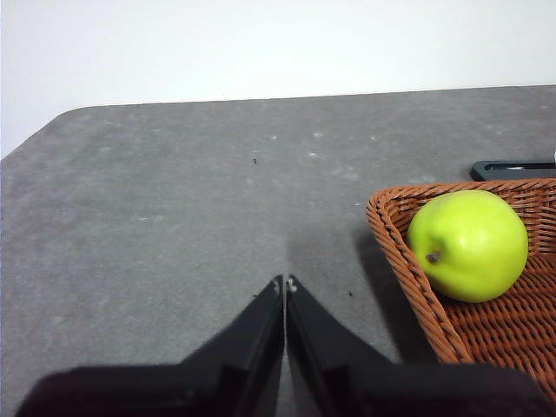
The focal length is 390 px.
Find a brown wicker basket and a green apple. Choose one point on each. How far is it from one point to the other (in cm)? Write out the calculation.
Brown wicker basket: pixel (508, 330), depth ≈ 25.0 cm
Green apple: pixel (467, 241), depth ≈ 23.4 cm
Offset in the image plane ≈ 6.6 cm
Depth offset = 25.0 - 23.4 = 1.6 cm
Straight-line distance = √(offset in the image plane² + depth offset²) = √(6.6² + 1.6²) = 6.8 cm
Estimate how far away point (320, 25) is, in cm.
67.1
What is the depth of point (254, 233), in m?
0.369
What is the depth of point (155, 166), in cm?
49.7
